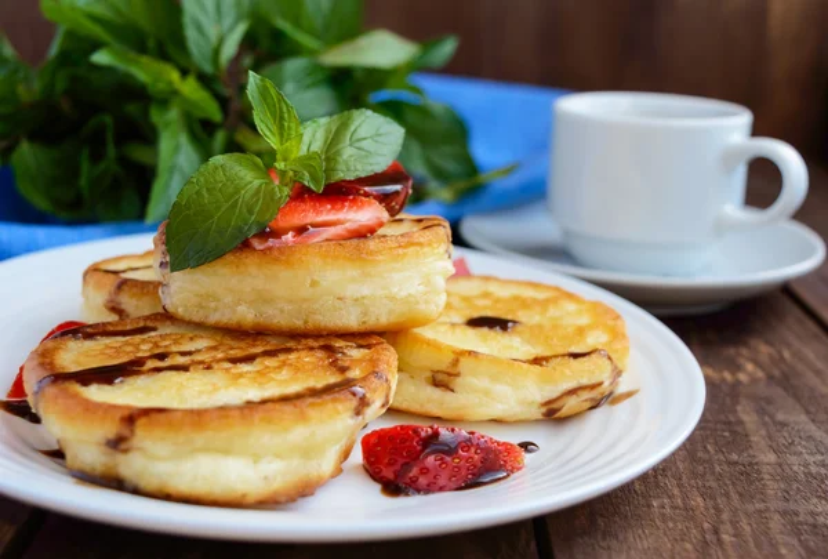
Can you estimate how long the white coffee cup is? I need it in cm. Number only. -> 9.5
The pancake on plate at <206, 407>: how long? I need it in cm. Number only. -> 8.3
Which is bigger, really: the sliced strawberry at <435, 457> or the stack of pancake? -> stack of pancake
